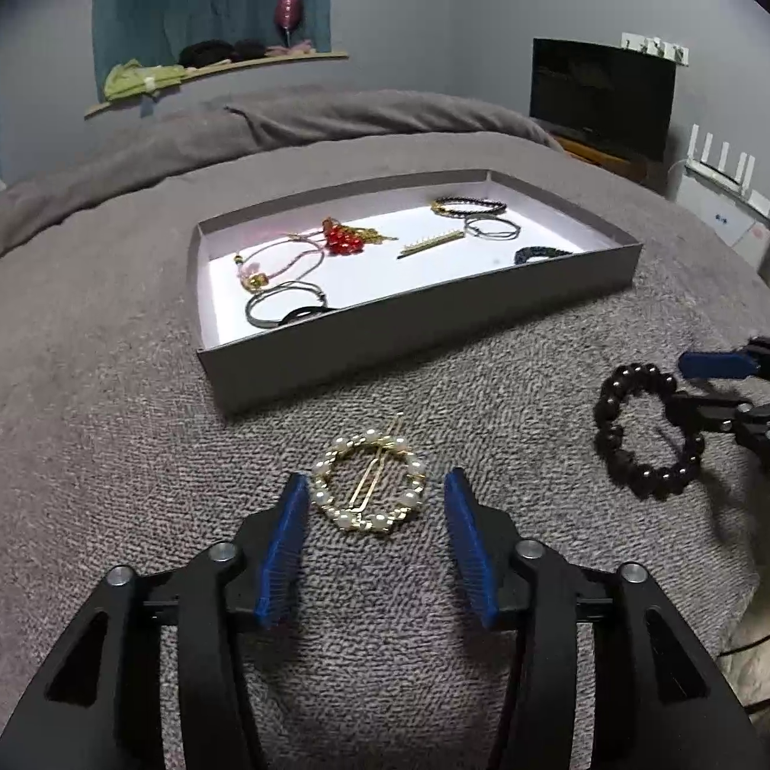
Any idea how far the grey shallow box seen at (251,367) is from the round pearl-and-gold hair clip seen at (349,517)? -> 0.067 meters
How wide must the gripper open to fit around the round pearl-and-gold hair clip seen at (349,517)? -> 0.041 meters
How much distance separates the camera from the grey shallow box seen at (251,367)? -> 0.134 meters
